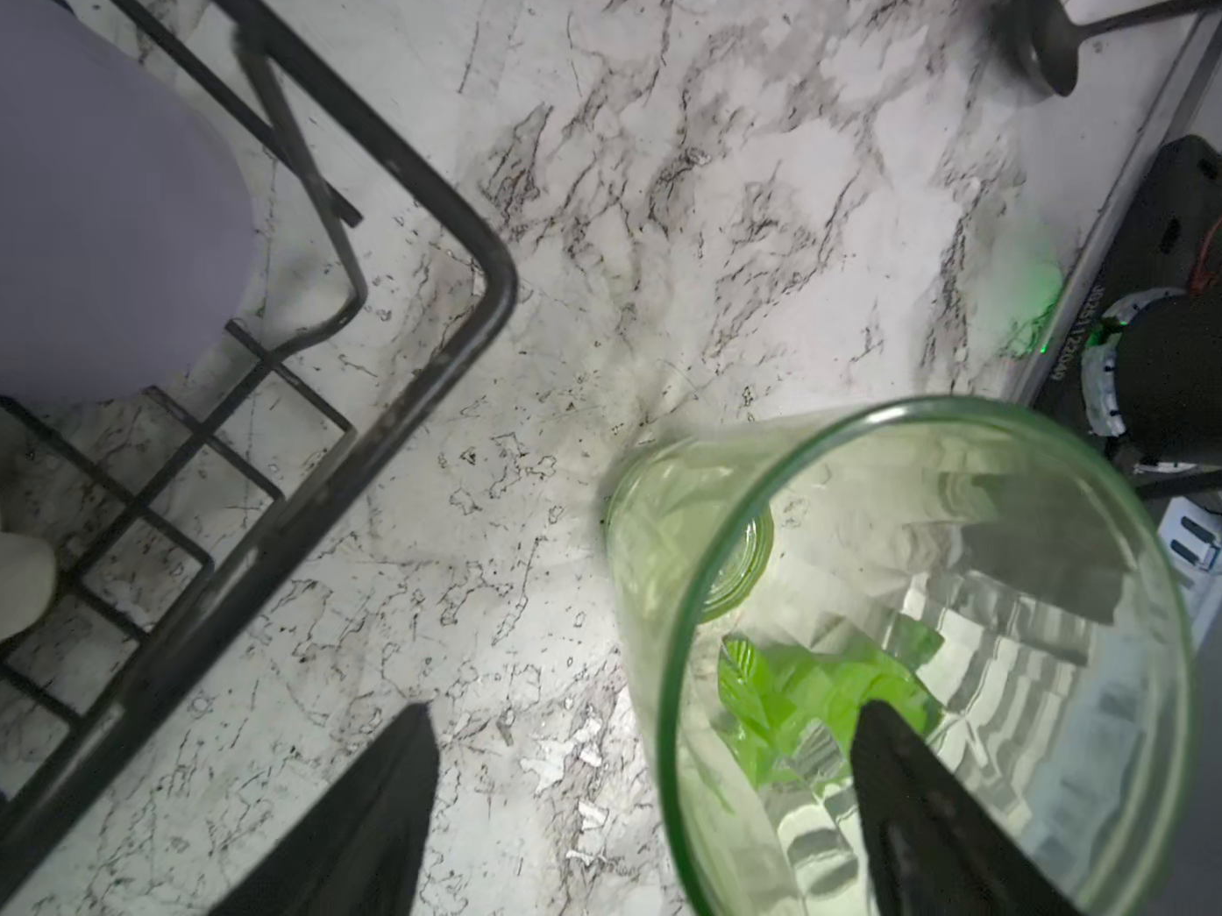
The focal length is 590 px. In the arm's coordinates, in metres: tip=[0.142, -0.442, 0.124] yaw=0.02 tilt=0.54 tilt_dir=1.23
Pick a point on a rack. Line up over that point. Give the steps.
Rack: pixel (266, 33)
Going straight down, the gripper lands at: (635, 744)
Error right in the image ≈ -0.053 m
Error up in the image ≈ 0.099 m
Image right, in the arm's axes = (cos(yaw), sin(yaw)) = (cos(0.02), sin(0.02)) = (1.000, 0.020)
Image up, in the arm's axes = (-sin(yaw), cos(yaw)) = (-0.020, 1.000)
Move = error right × image right + error up × image up = -0.053 × (1.000, 0.020) + 0.099 × (-0.020, 1.000) = (-0.055, 0.098) m
Target = tip + move = (0.142, -0.442) + (-0.055, 0.098) = (0.087, -0.344) m
Distance to move = √((-0.055)² + 0.098²) = 0.112 m
Already lined up (within 0.02 m)? 0.112 ≥ 0.02, so no
